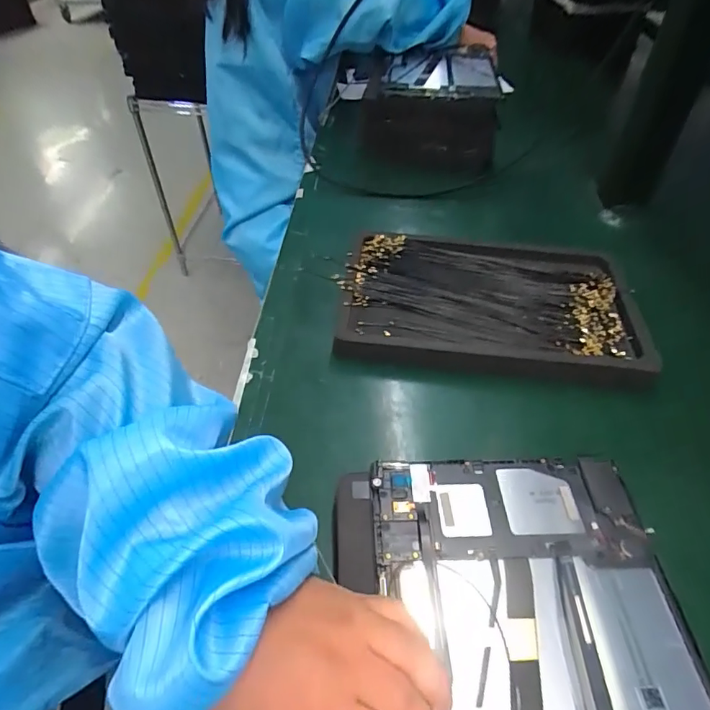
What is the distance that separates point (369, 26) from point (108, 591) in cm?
70.4

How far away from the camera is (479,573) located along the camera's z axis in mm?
254

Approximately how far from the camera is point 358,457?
1.091 ft

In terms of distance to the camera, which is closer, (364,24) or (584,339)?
(584,339)

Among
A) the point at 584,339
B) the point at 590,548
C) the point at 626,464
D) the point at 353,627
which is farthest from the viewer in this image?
the point at 584,339

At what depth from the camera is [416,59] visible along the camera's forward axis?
692 millimetres

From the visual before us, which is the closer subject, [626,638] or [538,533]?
[626,638]

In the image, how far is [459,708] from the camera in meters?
0.215

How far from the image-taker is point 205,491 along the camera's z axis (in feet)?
0.724

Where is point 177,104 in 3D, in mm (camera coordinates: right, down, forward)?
(-459, -646, 1252)

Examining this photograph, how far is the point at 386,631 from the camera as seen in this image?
202 millimetres

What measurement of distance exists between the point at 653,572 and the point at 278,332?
0.297 metres

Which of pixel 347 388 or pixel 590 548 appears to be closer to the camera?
pixel 590 548

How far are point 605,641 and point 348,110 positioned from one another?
74.9cm

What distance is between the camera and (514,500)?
28.2 cm

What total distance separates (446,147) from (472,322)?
293 mm

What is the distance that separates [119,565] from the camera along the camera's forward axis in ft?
0.653

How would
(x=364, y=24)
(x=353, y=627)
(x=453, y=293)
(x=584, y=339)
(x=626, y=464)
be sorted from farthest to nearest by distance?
(x=364, y=24), (x=453, y=293), (x=584, y=339), (x=626, y=464), (x=353, y=627)

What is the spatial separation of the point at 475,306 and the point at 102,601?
33.5cm

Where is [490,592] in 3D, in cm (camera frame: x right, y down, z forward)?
(6.9, 12.2, 24.8)

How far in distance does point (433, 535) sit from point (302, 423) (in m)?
0.123

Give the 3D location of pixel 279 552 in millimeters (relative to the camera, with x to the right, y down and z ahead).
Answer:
(-29, 76, 185)

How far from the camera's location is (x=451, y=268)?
1.475 feet
